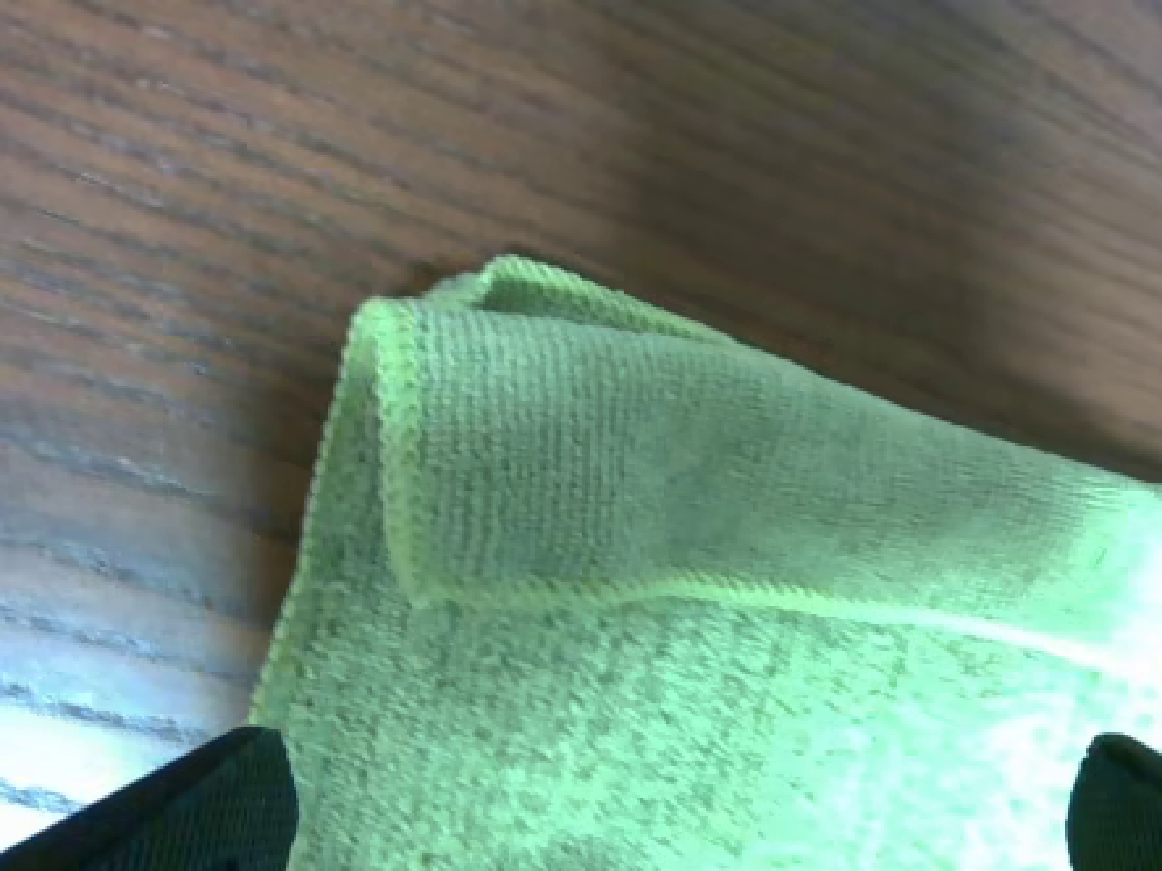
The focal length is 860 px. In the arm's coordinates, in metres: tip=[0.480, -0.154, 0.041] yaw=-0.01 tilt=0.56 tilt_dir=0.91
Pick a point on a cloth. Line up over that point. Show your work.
Cloth: pixel (722, 630)
Going straight down, the gripper lands at: (572, 680)
Error right in the image ≈ 0.025 m
Error up in the image ≈ 0.007 m
Image right, in the arm's axes = (cos(yaw), sin(yaw)) = (cos(-0.01), sin(-0.01)) = (1.000, -0.010)
Image up, in the arm's axes = (-sin(yaw), cos(yaw)) = (0.010, 1.000)
Move = error right * image right + error up * image up = 0.025 * (1.000, -0.010) + 0.007 * (0.010, 1.000) = (0.025, 0.007) m
Target = tip + move = (0.480, -0.154) + (0.025, 0.007) = (0.505, -0.147) m
Distance to move = sqrt(0.025^2 + 0.007^2) = 0.026 m
Already lined up (within 0.02 m)? 0.026 >= 0.02, so no
